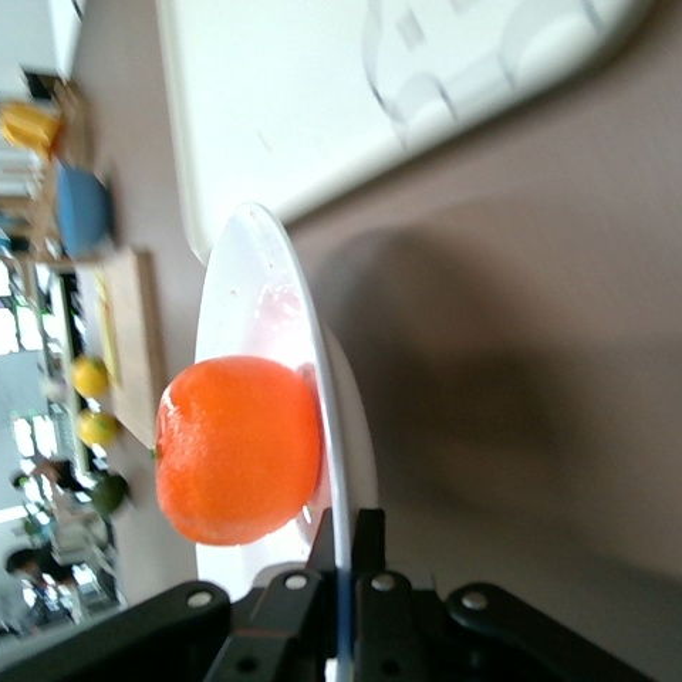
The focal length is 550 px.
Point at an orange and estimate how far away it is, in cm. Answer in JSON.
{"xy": [239, 415], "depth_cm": 19.3}
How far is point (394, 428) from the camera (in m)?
0.239
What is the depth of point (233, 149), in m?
0.348
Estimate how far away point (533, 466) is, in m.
0.176
